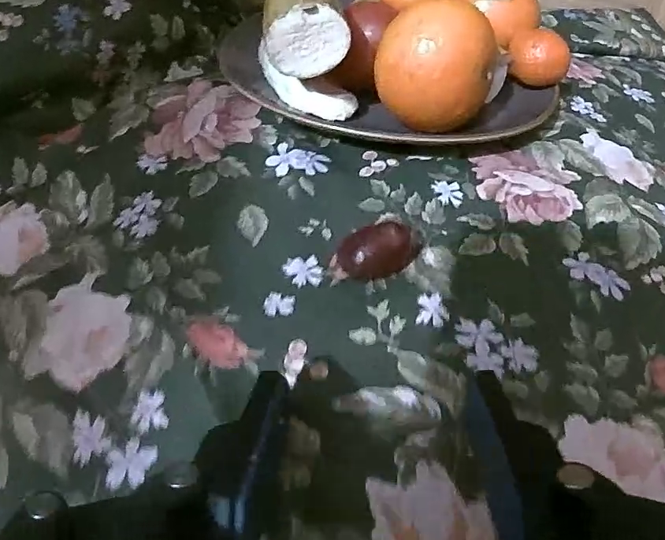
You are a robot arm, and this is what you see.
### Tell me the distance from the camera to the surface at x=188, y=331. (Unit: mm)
Approx. 150 mm.

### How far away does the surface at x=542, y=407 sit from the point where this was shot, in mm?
Approx. 134 mm.

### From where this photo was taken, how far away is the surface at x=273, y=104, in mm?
Approx. 209 mm.

